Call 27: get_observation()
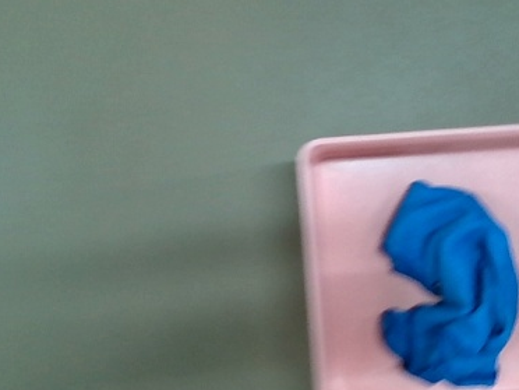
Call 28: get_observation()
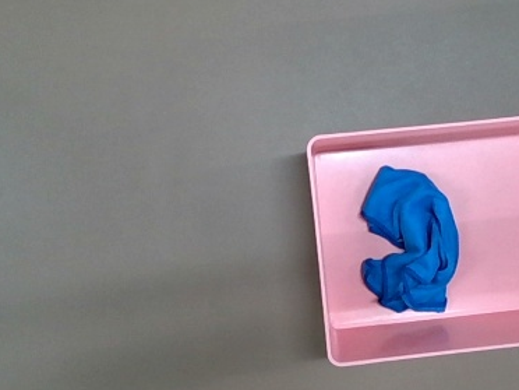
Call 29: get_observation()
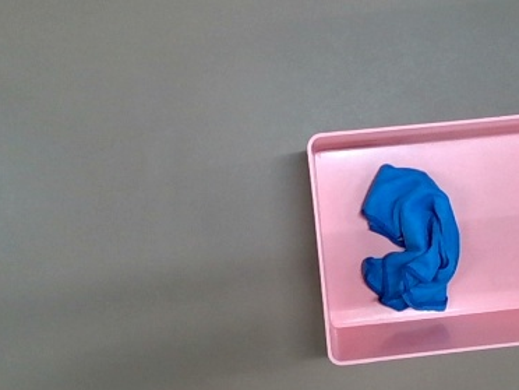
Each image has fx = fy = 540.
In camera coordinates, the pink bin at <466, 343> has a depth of 0.560m.
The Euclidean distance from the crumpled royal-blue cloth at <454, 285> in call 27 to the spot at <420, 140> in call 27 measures 0.115m.
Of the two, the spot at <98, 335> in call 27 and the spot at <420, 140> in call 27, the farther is the spot at <98, 335> in call 27.
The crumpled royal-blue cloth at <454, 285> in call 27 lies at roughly 0.404m from the camera.
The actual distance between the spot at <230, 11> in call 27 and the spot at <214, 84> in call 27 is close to 0.060m.
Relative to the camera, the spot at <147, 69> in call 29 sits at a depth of 0.648m.
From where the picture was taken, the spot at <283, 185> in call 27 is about 0.458m away.
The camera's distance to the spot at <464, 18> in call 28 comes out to 0.622m.
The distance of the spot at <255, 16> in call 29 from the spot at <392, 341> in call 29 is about 0.403m.
